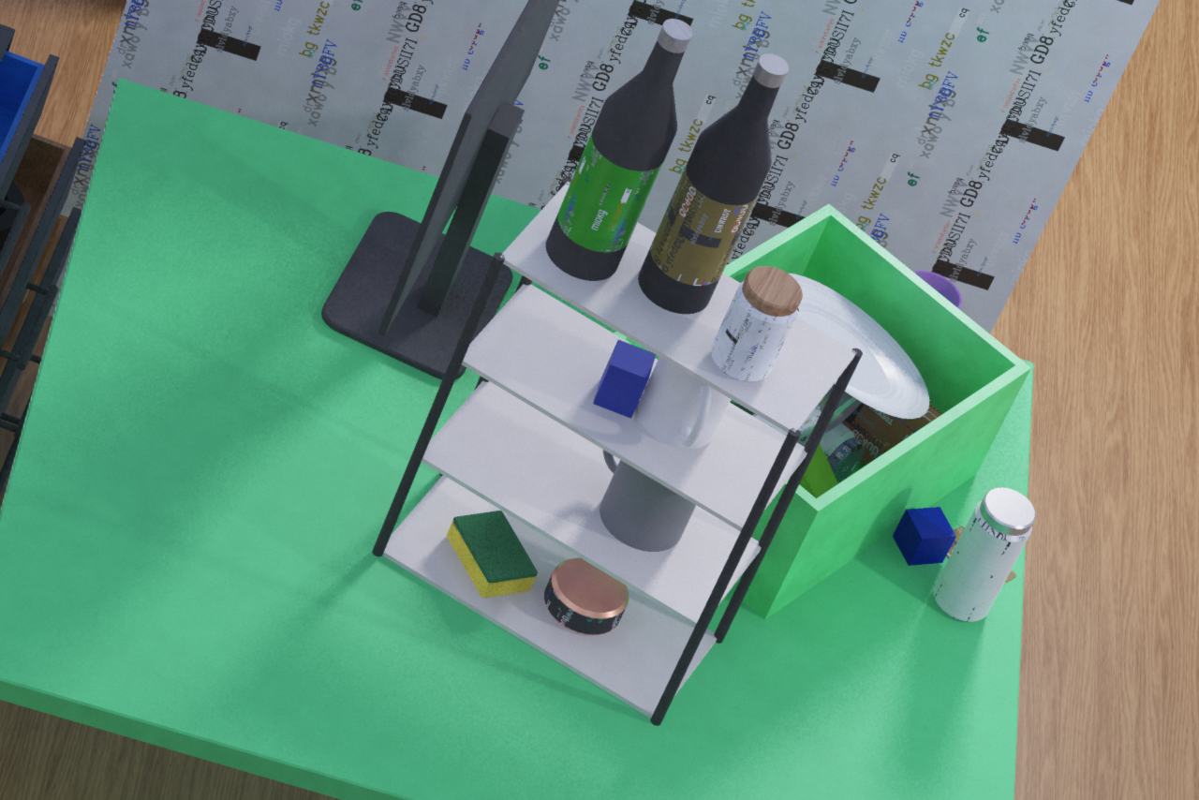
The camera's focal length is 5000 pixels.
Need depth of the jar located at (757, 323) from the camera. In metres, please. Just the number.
4.85
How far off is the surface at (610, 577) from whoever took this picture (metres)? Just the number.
5.23
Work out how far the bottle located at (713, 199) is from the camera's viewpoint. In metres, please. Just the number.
4.85
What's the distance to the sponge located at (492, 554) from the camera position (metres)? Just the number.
5.21
